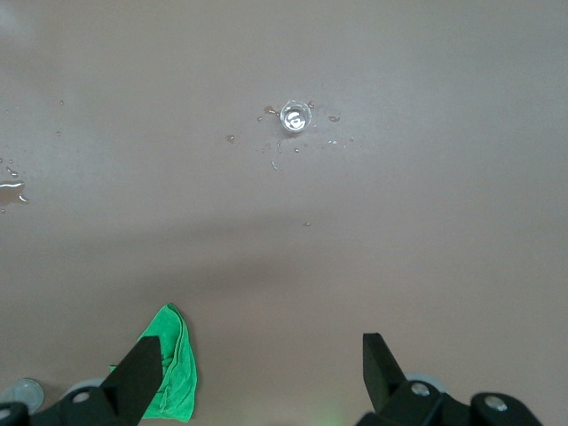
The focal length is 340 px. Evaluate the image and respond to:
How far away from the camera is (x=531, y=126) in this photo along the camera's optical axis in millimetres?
624

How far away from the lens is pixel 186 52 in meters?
0.609

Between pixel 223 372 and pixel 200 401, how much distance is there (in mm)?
84

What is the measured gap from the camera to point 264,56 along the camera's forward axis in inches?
24.00

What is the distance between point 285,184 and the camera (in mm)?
644

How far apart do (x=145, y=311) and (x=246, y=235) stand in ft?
0.841

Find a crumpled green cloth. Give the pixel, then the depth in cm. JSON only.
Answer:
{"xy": [169, 373], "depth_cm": 66.4}

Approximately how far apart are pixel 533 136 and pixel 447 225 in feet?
0.735

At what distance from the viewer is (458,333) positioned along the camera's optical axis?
68.6 cm

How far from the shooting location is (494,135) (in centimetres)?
62.7

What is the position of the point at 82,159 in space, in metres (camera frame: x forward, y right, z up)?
(0.639, -0.383, 0.103)

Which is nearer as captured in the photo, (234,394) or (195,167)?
(195,167)

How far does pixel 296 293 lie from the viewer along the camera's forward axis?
0.675 m

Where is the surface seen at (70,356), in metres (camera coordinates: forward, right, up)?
(0.697, -0.442, -0.291)

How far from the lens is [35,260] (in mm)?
669

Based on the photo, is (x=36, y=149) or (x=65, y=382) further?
(x=65, y=382)

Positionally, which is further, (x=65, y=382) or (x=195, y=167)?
(x=65, y=382)

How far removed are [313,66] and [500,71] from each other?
1.104 feet

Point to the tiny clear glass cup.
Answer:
[295,117]
